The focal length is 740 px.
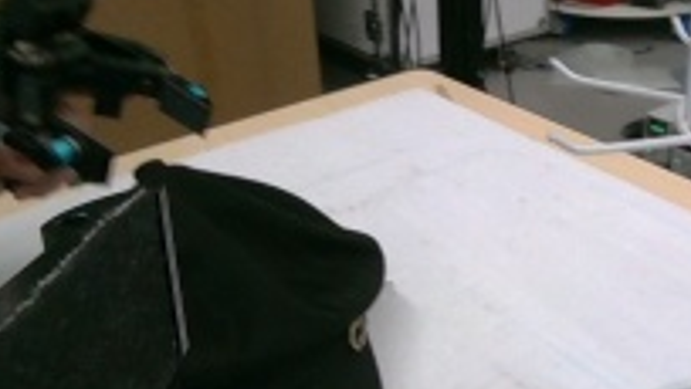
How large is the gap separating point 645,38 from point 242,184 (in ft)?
10.64

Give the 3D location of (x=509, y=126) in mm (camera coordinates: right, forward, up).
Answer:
(173, 755, 71)

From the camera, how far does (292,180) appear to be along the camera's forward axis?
690mm

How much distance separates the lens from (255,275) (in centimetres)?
39.9

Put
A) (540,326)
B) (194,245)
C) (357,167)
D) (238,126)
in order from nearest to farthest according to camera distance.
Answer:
(194,245) → (540,326) → (357,167) → (238,126)

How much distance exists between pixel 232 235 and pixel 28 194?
14.2cm

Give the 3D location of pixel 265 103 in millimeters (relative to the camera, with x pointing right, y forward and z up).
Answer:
(-257, 2509, 307)

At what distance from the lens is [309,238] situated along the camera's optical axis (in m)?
0.47

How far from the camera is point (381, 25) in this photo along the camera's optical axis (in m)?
2.65

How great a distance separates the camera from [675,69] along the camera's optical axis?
290.4 cm

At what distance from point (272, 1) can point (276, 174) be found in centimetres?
178.0

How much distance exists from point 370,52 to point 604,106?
905mm

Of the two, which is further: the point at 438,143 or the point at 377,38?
the point at 377,38

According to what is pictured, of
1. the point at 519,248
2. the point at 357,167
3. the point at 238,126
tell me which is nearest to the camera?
the point at 519,248

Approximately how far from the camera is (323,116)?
829 mm

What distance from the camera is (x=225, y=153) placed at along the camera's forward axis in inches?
29.82

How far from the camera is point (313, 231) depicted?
18.38 inches

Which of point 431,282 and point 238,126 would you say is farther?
point 238,126

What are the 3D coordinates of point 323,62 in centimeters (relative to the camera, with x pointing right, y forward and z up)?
(-8.3, 310.1, 55.2)

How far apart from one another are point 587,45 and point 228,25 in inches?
68.41

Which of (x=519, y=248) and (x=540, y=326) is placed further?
(x=519, y=248)

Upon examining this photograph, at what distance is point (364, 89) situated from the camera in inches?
35.07

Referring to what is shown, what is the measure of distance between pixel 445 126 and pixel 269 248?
1.167 feet
